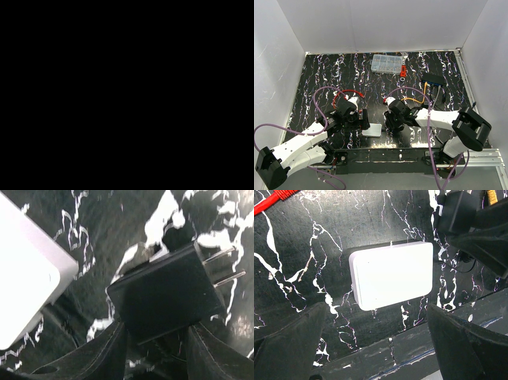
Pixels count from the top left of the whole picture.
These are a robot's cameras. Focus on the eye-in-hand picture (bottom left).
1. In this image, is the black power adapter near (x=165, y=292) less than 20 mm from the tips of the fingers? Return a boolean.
False
